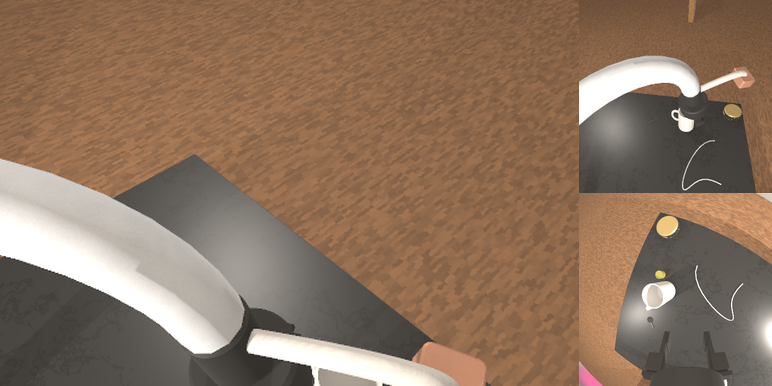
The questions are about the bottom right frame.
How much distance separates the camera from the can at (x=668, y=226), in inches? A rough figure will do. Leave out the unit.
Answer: 14
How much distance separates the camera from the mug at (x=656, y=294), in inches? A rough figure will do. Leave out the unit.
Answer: 17
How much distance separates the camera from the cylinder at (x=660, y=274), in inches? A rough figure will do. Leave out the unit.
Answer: 16
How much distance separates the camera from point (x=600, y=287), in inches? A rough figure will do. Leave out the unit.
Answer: 55
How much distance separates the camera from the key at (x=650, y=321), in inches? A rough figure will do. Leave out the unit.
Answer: 18
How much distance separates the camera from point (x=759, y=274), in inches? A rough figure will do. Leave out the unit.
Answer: 13
